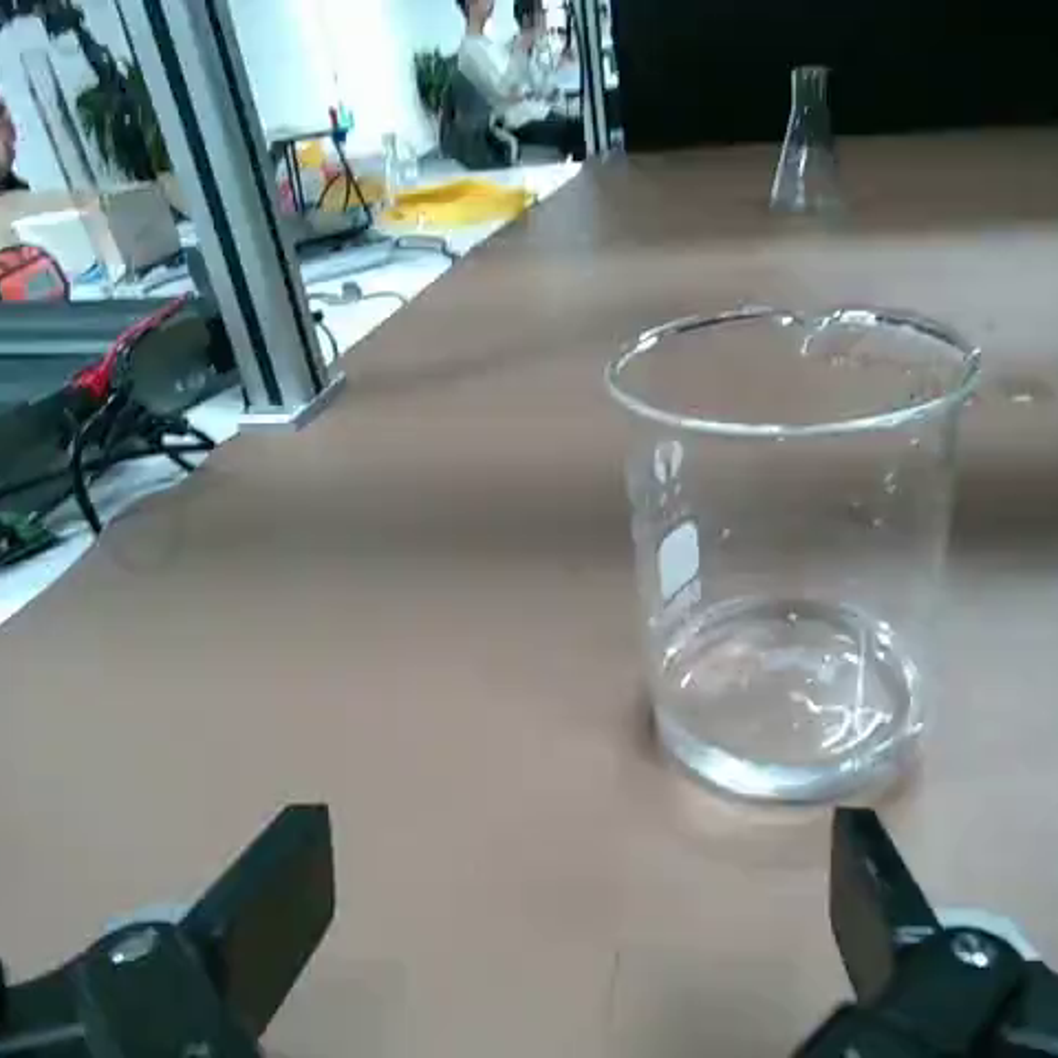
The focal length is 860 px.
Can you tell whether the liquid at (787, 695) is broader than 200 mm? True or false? False
